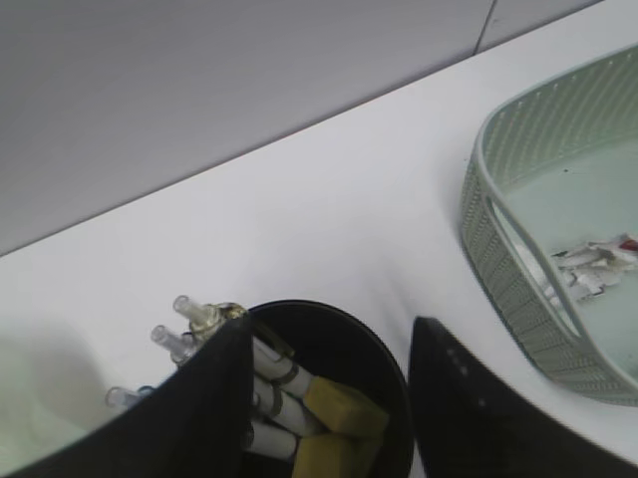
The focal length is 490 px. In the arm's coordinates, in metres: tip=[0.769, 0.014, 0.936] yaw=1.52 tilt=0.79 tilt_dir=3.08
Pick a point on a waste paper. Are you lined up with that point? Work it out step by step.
Waste paper: at (593, 270)
Where the gripper would land if it went straight down: (324, 382)
Gap right in the picture: about 0.154 m
Gap up in the picture: about 0.070 m
Picture right, in the arm's axes = (cos(yaw), sin(yaw)) = (cos(1.52), sin(1.52)) = (0.051, 0.999)
Picture up, in the arm's axes = (-sin(yaw), cos(yaw)) = (-0.999, 0.051)
Move = gap right * picture right + gap up * picture up = 0.154 * (0.051, 0.999) + 0.070 * (-0.999, 0.051) = (-0.062, 0.157) m
Target = tip + move = (0.769, 0.014) + (-0.062, 0.157) = (0.707, 0.171) m
Length of the move = sqrt((-0.062)^2 + 0.157^2) = 0.169 m
Lined up (within 0.02 m)? 0.169 >= 0.02, so no
